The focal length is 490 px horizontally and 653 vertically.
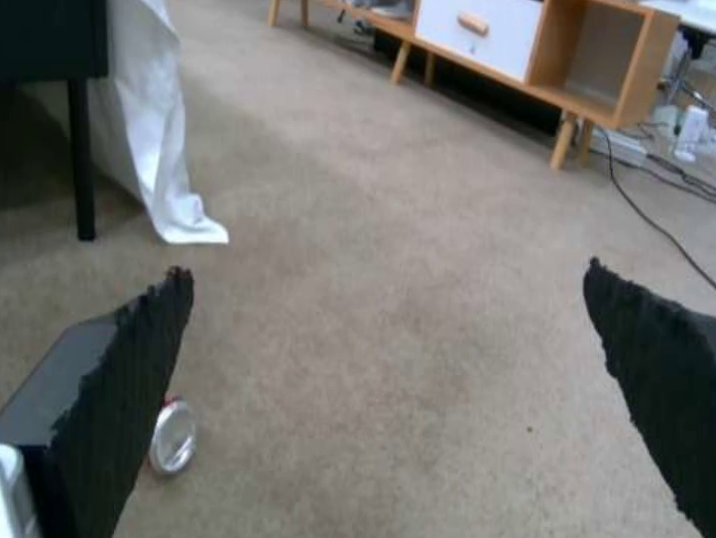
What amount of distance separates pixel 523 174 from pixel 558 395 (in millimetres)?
812

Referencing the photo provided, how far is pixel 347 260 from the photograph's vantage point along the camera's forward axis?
0.83 m

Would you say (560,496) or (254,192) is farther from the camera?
(254,192)

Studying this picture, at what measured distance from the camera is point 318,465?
50.9 centimetres

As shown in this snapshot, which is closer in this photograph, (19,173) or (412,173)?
(19,173)

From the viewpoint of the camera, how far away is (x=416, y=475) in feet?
1.72

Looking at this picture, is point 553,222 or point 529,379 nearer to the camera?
point 529,379

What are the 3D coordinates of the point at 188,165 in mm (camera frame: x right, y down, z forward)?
(-348, -161, 987)

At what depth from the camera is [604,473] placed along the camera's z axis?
586mm

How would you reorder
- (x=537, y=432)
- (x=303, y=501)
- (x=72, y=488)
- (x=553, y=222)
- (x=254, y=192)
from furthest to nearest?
(x=553, y=222) > (x=254, y=192) > (x=537, y=432) > (x=303, y=501) > (x=72, y=488)

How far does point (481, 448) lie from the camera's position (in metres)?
0.58

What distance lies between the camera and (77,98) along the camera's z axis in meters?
0.65

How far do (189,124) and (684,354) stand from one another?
3.908 feet

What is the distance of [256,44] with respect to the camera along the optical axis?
1905 mm

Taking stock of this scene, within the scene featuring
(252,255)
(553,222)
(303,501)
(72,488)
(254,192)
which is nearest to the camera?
(72,488)

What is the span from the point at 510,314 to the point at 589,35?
109.1 centimetres

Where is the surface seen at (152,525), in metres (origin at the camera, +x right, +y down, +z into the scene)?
(-0.184, 0.172, 0.420)

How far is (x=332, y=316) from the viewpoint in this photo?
71.0 cm

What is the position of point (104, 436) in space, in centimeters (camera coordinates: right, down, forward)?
(-4.3, 2.1, 8.0)

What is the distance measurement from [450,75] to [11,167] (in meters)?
1.64

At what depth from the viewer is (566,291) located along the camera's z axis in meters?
0.92

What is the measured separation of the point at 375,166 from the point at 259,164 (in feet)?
0.96

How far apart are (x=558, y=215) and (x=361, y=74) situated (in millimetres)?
942
